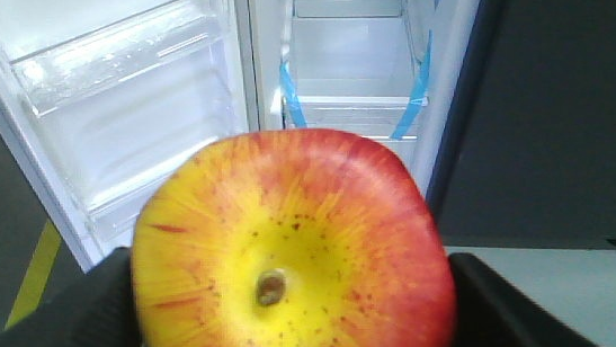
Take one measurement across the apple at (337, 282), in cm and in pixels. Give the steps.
Actual size ≈ 5.9 cm
Opposite edges: (134, 295), (450, 276)
Size in pixels = √((450 - 134)² + (295 - 276)²) = 317 px
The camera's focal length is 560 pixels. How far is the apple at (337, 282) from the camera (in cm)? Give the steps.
Distance = focal length · actual size / size in pixels = 560 · 5.9 / 317 = 10.4 cm
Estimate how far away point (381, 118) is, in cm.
116.3
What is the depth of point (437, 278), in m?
0.106
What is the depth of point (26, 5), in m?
0.625
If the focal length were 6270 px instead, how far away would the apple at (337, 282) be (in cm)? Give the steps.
Distance = focal length · actual size / size in pixels = 6270 · 5.9 / 317 = 116.7 cm
